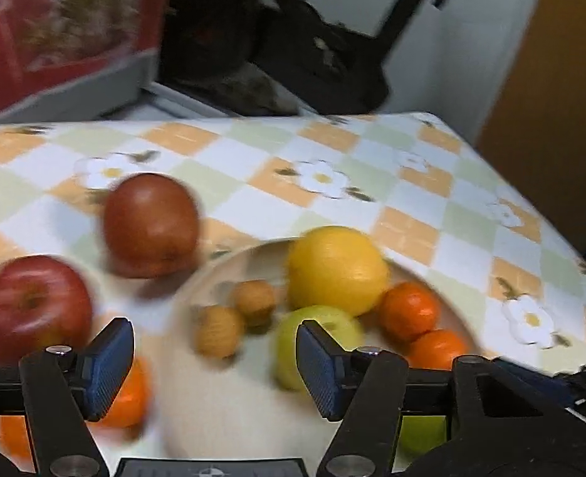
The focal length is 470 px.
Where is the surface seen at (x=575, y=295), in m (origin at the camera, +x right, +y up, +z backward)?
(0.270, -0.055, -0.384)

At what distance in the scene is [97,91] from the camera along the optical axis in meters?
1.089

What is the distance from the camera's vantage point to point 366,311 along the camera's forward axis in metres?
0.277

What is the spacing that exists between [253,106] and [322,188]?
1.082 meters

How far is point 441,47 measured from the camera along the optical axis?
1266mm

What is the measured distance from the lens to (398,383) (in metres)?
0.091

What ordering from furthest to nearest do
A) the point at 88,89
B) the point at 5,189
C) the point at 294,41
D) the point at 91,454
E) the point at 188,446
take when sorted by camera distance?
1. the point at 294,41
2. the point at 88,89
3. the point at 5,189
4. the point at 188,446
5. the point at 91,454

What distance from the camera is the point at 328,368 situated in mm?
108

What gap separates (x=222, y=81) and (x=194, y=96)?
97 millimetres

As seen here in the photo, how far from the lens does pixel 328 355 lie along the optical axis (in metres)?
0.113

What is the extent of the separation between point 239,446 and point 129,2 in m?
1.105

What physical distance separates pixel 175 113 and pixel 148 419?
1230mm

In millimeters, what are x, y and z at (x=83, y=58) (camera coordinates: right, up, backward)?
(-485, 428, -975)

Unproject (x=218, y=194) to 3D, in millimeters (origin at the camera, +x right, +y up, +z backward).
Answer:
(-58, 35, -364)

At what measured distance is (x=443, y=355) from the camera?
0.825 ft

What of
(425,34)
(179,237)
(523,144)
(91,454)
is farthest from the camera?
(425,34)

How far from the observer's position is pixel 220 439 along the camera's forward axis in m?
0.217

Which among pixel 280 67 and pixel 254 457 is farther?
pixel 280 67

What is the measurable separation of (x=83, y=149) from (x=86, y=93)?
2.707 feet

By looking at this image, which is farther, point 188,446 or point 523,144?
point 523,144

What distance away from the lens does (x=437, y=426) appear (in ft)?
0.667

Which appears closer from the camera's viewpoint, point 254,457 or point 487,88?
point 254,457

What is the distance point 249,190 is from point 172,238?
0.129m
